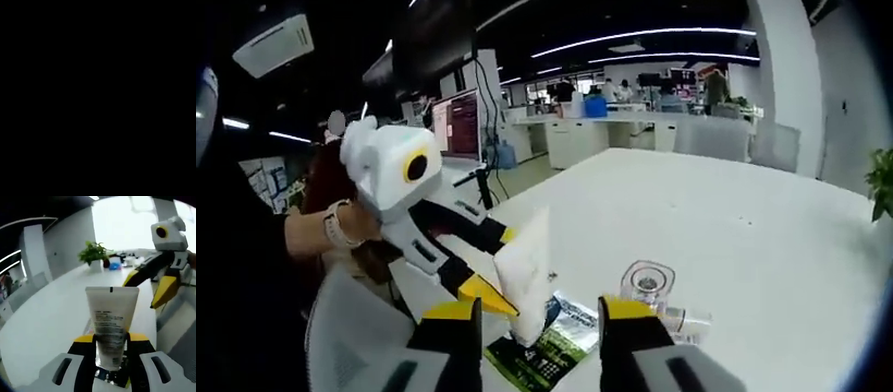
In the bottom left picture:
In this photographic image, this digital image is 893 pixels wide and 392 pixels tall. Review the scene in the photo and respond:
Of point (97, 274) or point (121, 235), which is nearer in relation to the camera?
point (97, 274)

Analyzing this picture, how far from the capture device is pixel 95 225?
176.2 centimetres

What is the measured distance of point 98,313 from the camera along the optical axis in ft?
0.292

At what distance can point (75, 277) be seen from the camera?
0.966 m

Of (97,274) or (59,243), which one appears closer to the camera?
(97,274)

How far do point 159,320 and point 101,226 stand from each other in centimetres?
238.4

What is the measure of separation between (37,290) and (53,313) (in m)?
1.466

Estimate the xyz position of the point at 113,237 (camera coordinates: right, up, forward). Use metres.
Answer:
(0.352, 1.412, 1.812)

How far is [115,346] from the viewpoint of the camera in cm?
10.2

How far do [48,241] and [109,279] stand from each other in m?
3.114

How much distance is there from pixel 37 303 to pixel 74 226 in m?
2.436

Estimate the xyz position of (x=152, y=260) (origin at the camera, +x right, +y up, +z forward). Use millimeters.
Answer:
(109, 70, 139)

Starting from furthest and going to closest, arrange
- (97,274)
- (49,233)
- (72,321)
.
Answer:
(49,233)
(97,274)
(72,321)

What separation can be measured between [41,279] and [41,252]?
3.761ft

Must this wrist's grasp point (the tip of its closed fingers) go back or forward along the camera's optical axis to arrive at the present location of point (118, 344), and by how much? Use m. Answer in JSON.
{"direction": "back", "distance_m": 0.023}

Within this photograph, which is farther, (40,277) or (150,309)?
(40,277)

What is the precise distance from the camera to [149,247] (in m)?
1.599

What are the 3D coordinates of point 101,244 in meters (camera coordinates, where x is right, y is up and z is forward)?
(0.034, 0.647, 0.985)

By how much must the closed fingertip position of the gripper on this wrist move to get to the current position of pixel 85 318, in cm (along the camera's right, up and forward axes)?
(-6.9, -5.2, 24.6)

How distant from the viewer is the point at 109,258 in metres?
0.902

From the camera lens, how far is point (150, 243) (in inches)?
60.37

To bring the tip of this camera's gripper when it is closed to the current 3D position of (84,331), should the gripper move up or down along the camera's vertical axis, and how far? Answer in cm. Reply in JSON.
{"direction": "down", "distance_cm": 8.3}

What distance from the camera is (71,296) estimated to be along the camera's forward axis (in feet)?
1.881

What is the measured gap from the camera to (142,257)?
1378 millimetres

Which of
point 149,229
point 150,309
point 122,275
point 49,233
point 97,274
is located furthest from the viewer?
point 49,233

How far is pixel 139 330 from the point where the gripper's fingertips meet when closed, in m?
0.197

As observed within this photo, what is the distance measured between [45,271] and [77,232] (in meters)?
1.538
